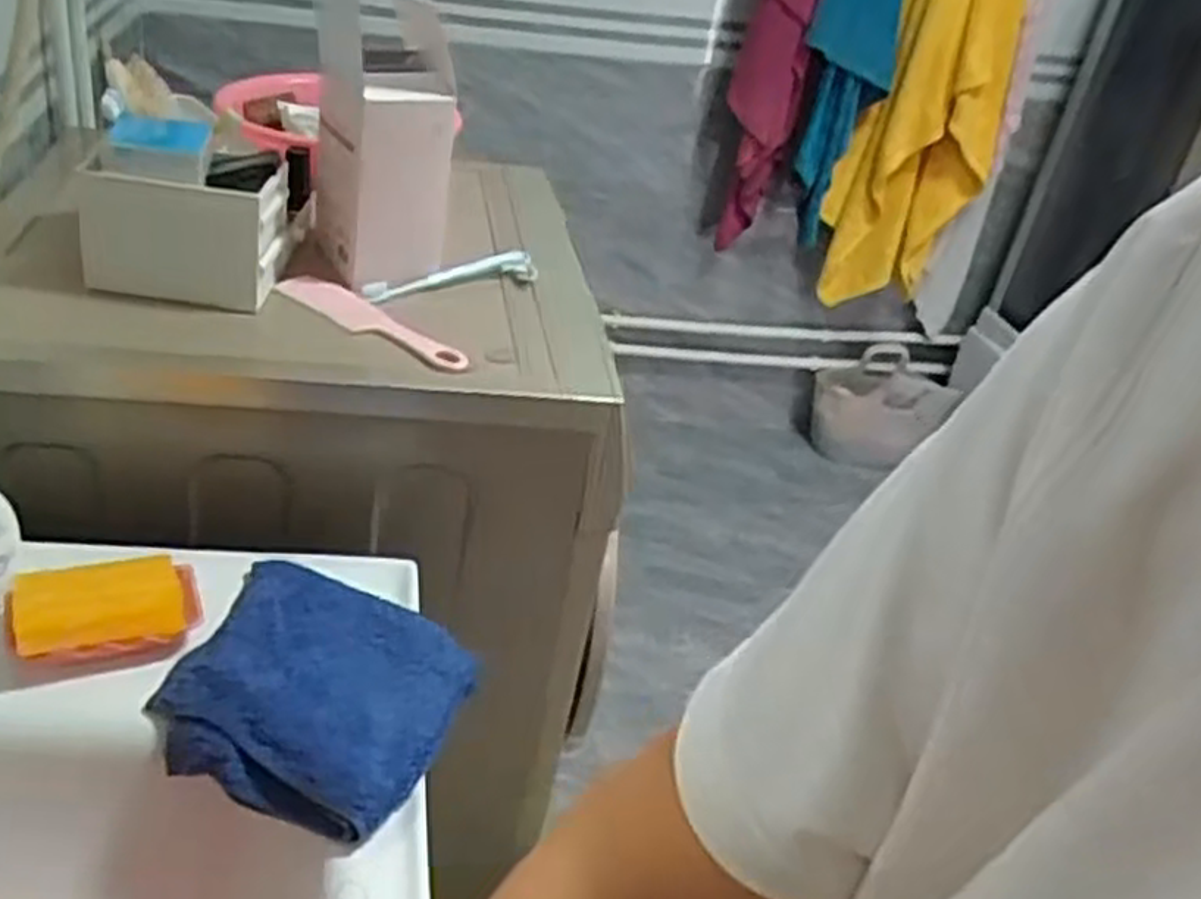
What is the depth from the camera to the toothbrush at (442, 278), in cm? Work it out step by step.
Edges: (364, 288), (534, 265)
Physical size across the view ≈ 17.0 cm
Size in the image = √((534 - 364)² + (288 - 265)²) = 172 px
Focal length ≈ 1050 px
Depth = focal length · physical size / size in the image = 1050 · 17.0 / 172 = 103.8 cm
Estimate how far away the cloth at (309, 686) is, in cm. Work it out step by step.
Edges: (175, 662), (428, 772)
Physical size across the view ≈ 18.8 cm
Size in the image = √((428 - 175)² + (772 - 662)²) = 276 px
Depth = focal length · physical size / size in the image = 1050 · 18.8 / 276 = 71.5 cm
